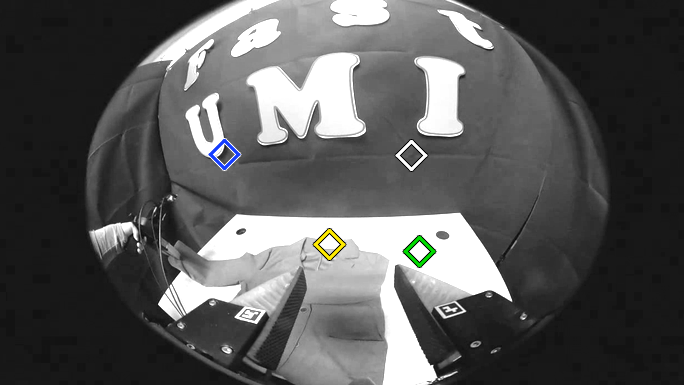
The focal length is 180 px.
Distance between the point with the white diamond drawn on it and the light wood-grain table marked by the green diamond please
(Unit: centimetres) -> 35.6
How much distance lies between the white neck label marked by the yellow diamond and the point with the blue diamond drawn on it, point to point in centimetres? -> 58.8
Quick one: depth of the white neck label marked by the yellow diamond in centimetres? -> 58.5
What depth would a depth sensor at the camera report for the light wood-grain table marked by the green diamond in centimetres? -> 51.9
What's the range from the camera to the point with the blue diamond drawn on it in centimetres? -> 60.4
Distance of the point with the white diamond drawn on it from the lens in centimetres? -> 52.8
